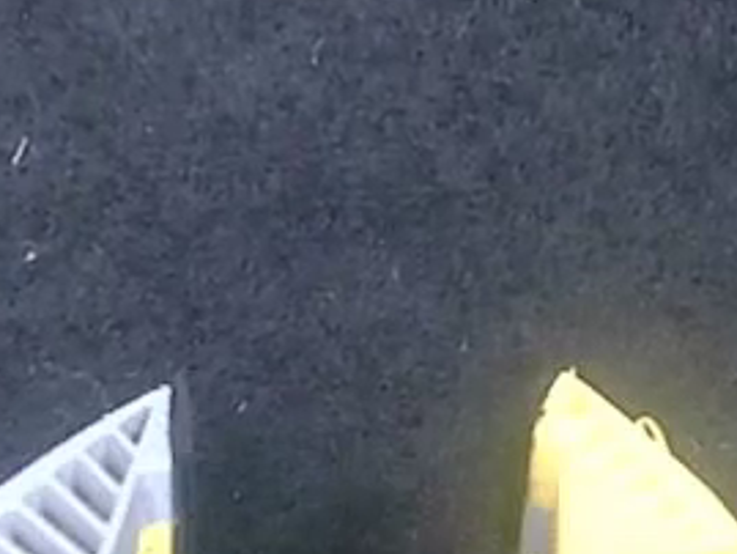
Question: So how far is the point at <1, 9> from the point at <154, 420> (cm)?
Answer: 5.0 centimeters.

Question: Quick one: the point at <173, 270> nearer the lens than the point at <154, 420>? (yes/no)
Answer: No.

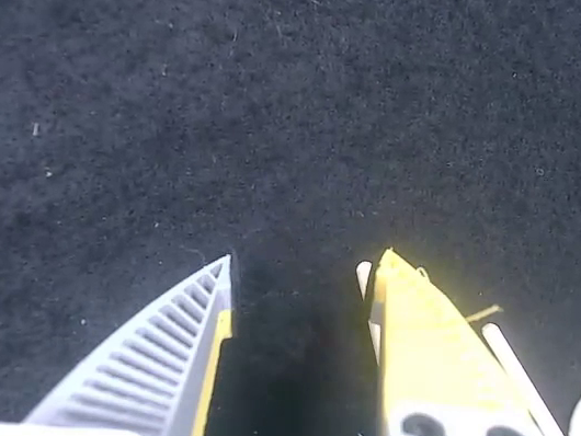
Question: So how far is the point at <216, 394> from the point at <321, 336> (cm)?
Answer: 3.4 centimeters.

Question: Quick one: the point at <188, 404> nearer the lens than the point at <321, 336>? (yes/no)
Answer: Yes.

